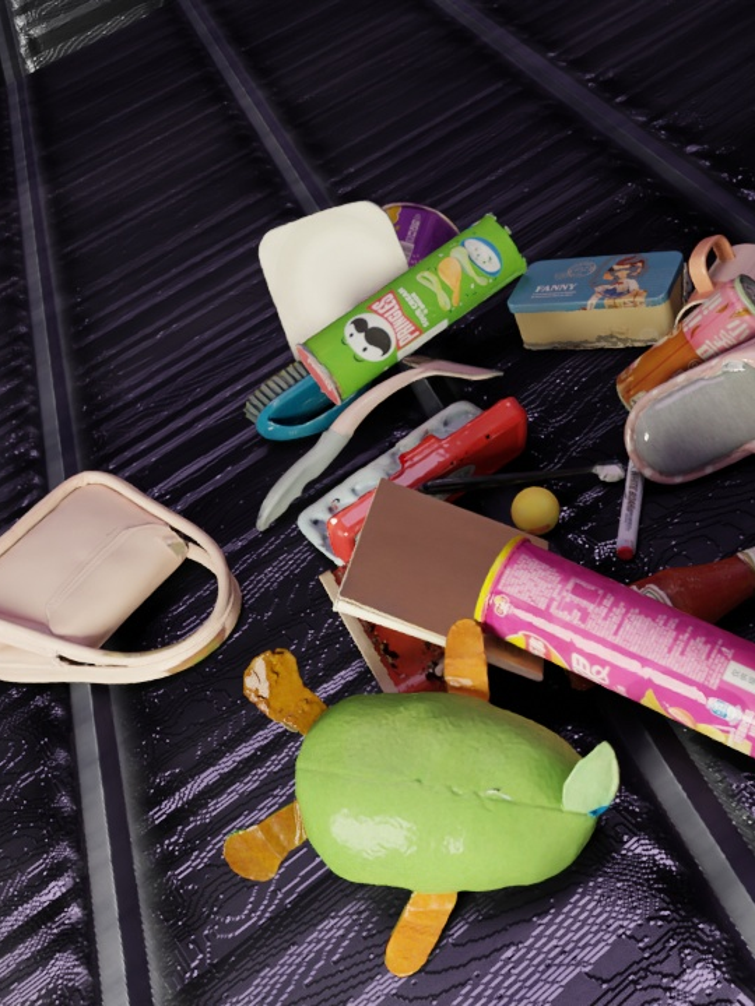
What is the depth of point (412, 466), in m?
1.07
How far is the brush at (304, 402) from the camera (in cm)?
129.1
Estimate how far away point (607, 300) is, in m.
1.24
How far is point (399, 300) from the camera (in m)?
1.22
